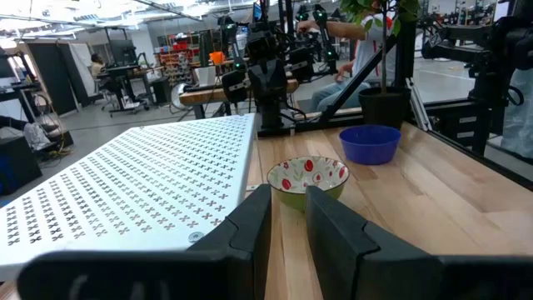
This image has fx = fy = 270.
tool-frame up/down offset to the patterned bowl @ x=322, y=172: 12 centimeters down.
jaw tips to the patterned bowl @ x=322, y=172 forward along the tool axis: 30 centimeters.
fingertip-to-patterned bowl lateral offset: 7 centimeters to the right.
